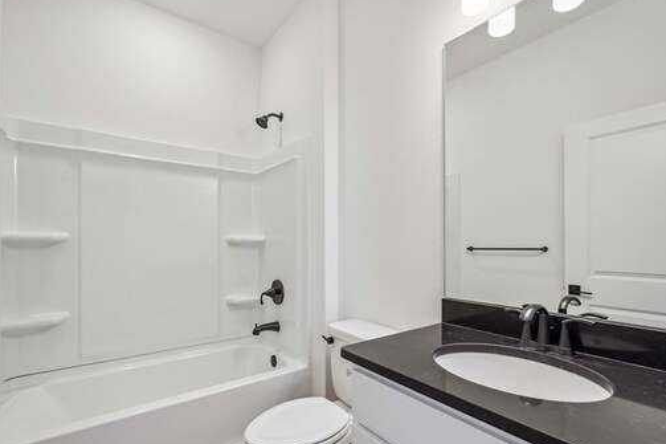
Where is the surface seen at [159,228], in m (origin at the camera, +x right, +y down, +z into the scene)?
(-1.15, 0.05, 2.16)

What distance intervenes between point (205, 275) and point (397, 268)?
1443 mm

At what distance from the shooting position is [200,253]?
2.30m

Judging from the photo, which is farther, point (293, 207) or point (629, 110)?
point (293, 207)

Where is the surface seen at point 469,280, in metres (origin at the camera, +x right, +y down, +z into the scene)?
(0.53, 0.23, 1.24)

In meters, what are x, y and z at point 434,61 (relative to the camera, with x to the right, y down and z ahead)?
(0.44, -0.69, 1.45)

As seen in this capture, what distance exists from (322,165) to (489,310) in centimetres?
118

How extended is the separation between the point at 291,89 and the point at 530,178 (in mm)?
1668

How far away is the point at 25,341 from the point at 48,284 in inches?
12.4

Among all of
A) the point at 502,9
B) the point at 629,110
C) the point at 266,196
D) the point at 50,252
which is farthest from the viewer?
the point at 266,196

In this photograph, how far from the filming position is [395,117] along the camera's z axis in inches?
63.8

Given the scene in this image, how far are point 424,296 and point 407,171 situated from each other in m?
0.59

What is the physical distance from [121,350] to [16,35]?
1.84 meters

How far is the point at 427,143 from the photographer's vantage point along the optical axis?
1.47 metres

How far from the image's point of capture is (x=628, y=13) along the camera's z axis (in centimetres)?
91

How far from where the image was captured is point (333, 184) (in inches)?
75.1

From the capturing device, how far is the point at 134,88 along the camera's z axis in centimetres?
217

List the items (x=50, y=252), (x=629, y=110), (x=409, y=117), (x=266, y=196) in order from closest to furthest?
(x=629, y=110) < (x=409, y=117) < (x=50, y=252) < (x=266, y=196)

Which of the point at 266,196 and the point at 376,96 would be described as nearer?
the point at 376,96

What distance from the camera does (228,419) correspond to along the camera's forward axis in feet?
5.27

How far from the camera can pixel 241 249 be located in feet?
8.16

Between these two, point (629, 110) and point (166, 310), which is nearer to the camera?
point (629, 110)

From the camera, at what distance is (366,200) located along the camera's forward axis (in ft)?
5.79
